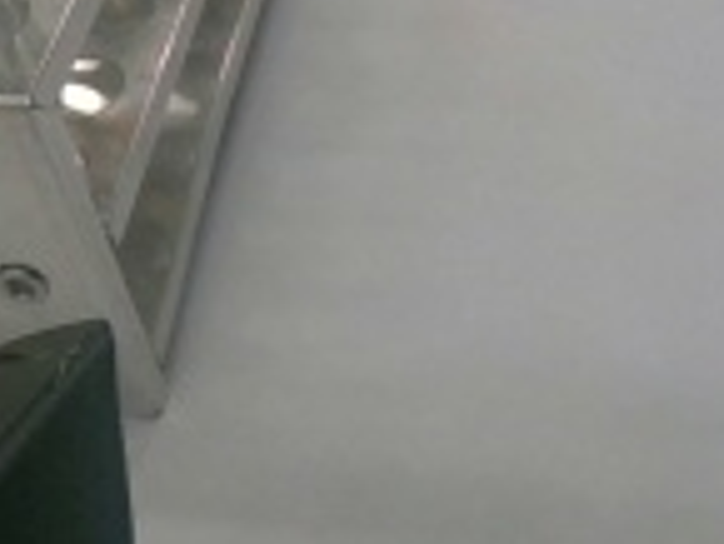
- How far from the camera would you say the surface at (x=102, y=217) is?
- The surface at (x=102, y=217) sits about 18.2 cm away.
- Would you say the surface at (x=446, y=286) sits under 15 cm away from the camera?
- Nope.
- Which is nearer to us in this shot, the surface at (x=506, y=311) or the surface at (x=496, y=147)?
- The surface at (x=506, y=311) is closest.
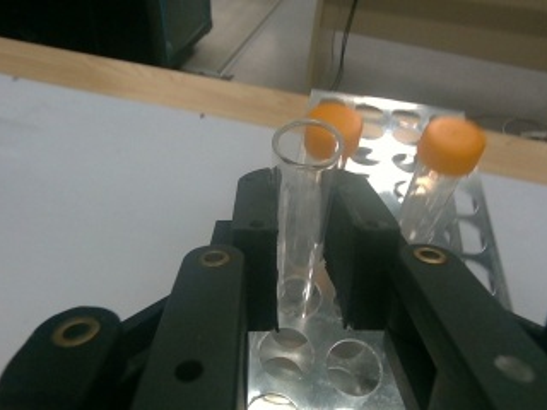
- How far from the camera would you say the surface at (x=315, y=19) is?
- The surface at (x=315, y=19) sits about 141.7 cm away.
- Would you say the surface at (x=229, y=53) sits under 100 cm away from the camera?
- Nope.
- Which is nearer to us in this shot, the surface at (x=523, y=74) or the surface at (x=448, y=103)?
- The surface at (x=448, y=103) is closest.
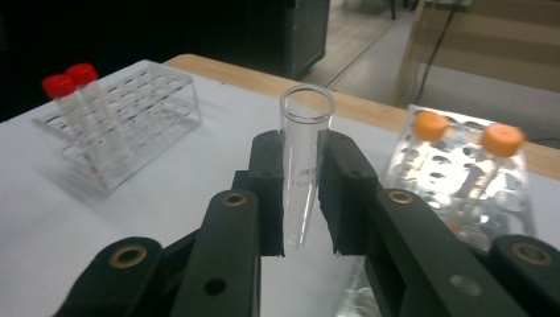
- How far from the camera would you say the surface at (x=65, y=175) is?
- The surface at (x=65, y=175) sits about 33.2 cm away.
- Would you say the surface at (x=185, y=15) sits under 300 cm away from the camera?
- Yep.
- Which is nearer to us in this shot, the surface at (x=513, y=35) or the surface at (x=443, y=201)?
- The surface at (x=443, y=201) is closest.
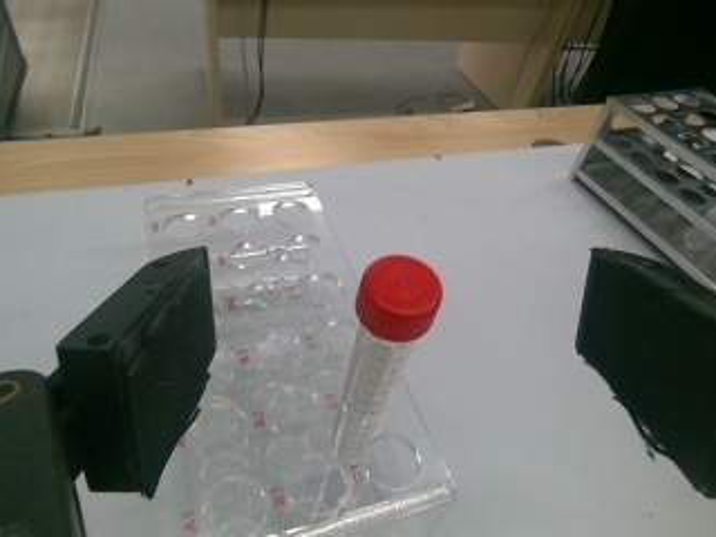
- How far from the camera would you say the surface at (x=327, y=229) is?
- The surface at (x=327, y=229) sits about 22.1 cm away.
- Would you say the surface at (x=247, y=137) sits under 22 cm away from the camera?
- Nope.
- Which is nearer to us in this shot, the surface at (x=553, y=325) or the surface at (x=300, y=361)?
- The surface at (x=300, y=361) is closest.
